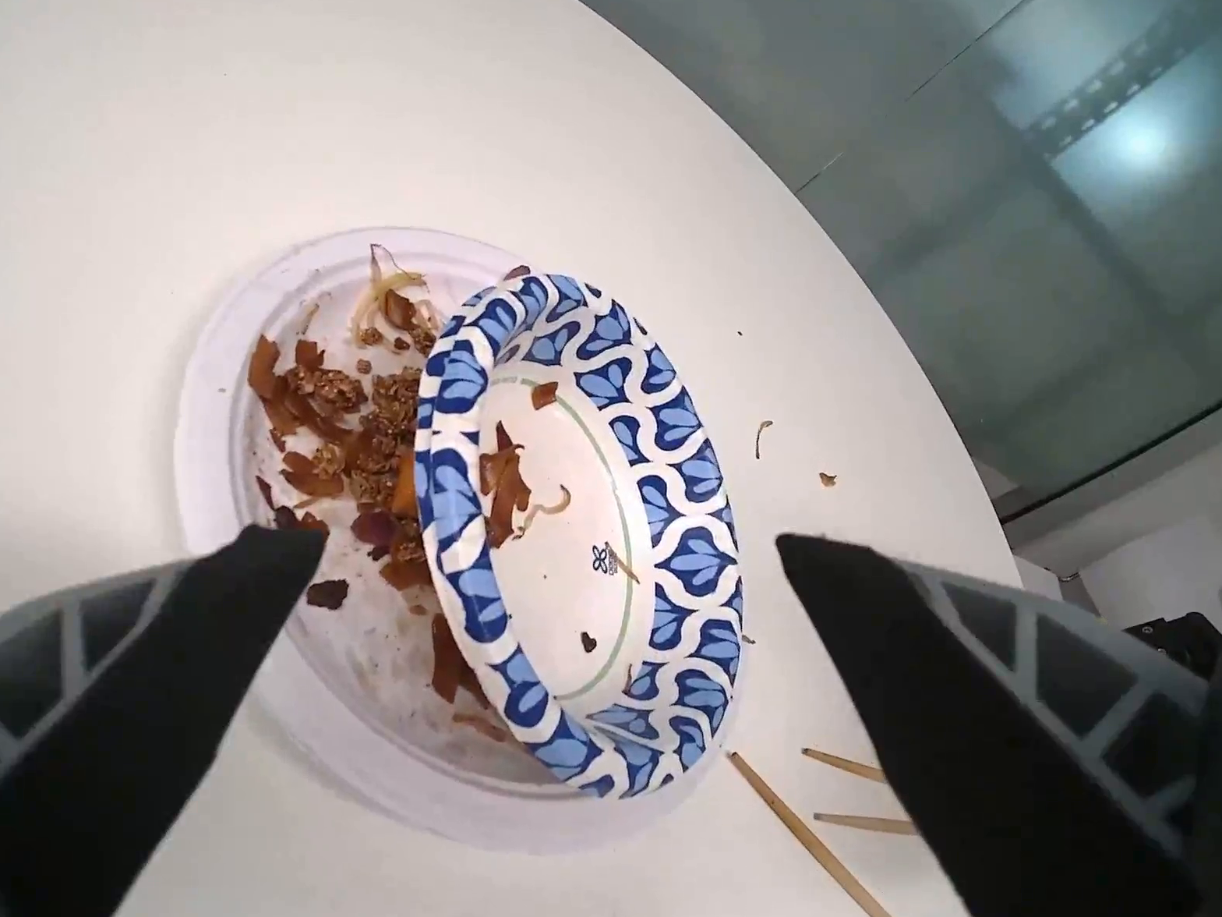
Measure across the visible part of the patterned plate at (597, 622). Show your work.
True span ≈ 16.9 cm
Edge pixels: (517, 278), (643, 792)
Span in the image = √((643 - 517)² + (792 - 278)²) = 529 px
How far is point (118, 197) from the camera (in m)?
0.280
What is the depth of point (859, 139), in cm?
101.4
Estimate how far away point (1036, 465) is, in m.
1.695
